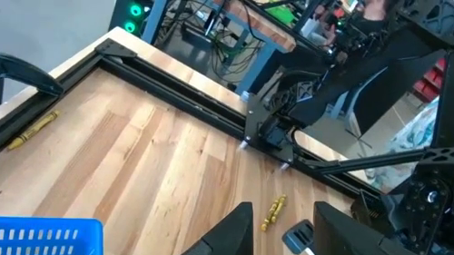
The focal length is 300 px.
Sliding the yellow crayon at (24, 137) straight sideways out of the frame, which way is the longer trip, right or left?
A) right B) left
A
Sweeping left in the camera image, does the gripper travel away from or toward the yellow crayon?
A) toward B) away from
A
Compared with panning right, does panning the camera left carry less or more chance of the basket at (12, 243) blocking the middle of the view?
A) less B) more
B
